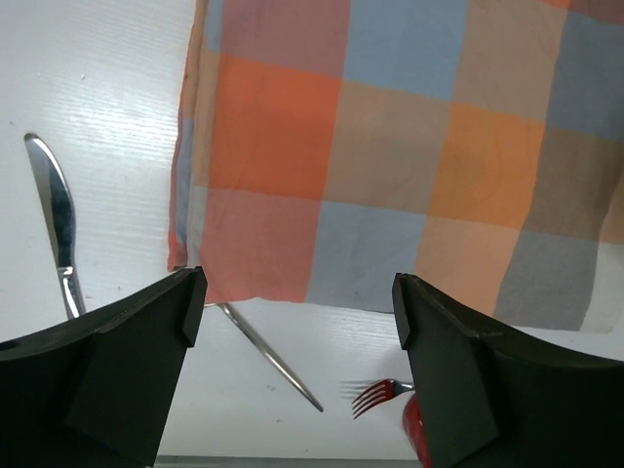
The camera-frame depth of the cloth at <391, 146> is 337 millimetres.
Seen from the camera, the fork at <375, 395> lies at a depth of 408 millimetres.
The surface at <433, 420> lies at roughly 110 millimetres from the camera.
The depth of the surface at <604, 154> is 383 millimetres.
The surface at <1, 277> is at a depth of 315 millimetres.
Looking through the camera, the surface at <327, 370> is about 391 millimetres away.
